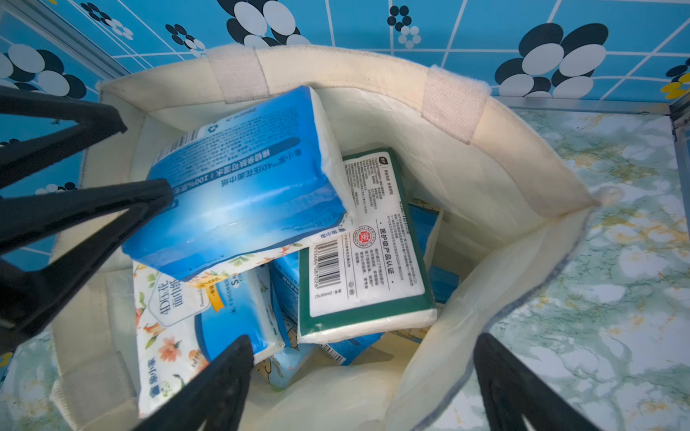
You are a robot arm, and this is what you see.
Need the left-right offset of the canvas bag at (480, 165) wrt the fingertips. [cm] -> 7.4 centimetres to the right.
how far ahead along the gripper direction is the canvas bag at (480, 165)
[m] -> 0.084 metres.
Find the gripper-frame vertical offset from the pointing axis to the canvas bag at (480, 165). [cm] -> 4.4 centimetres up.
